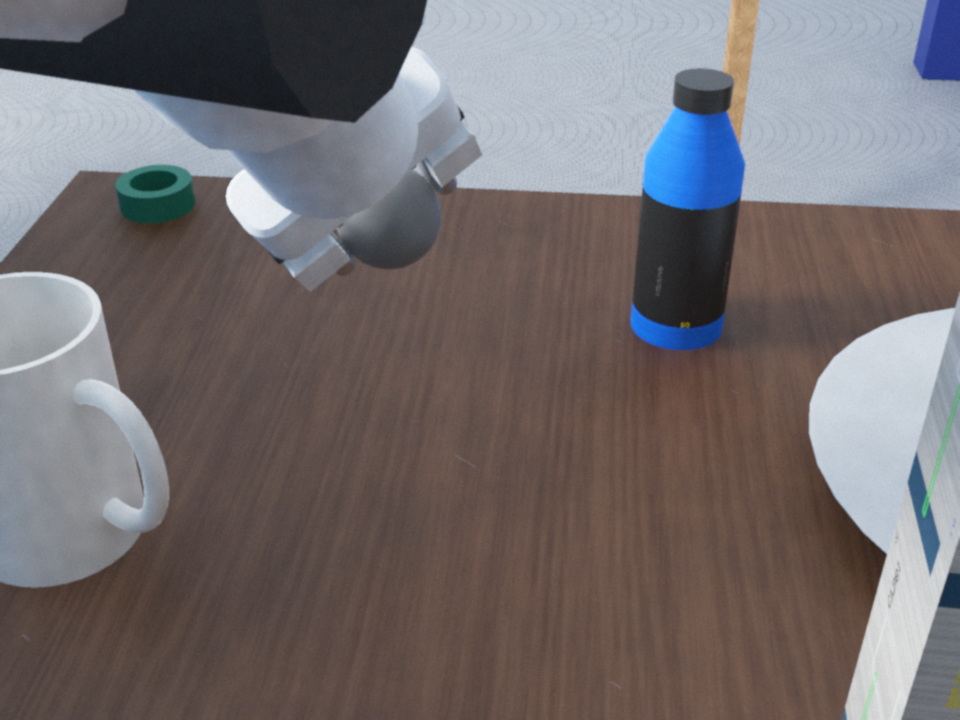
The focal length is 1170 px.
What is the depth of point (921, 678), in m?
0.356
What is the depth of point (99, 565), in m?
0.520
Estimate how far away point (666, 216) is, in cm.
61.9
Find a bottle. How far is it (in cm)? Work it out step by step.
Location: (688, 216)
Edges: (671, 348), (706, 68)
Apparent span = sqrt((706 - 671)^2 + (348 - 68)^2) = 282 px
Real span ≈ 15.5 cm
Distance from the camera = focal length * real span / apparent span = 1170 * 15.5 / 282 = 64.3 cm
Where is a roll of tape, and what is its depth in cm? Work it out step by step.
Location: (155, 193)
Edges: (118, 201), (192, 186)
Apparent span = sqrt((192 - 118)^2 + (201 - 186)^2) = 76 px
Real span ≈ 4.9 cm
Distance from the camera = focal length * real span / apparent span = 1170 * 4.9 / 76 = 75.4 cm
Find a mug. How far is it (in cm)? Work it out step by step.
Location: (67, 438)
Edges: (84, 284), (84, 577)
Apparent span = 577 - 284 = 293 px
Real span ≈ 12.9 cm
Distance from the camera = focal length * real span / apparent span = 1170 * 12.9 / 293 = 51.5 cm
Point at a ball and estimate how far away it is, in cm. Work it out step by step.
Location: (395, 225)
Edges: (358, 259), (436, 197)
Apparent span = sqrt((436 - 358)^2 + (259 - 197)^2) = 100 px
Real span ≈ 4.0 cm
Distance from the camera = focal length * real span / apparent span = 1170 * 4.0 / 100 = 46.8 cm
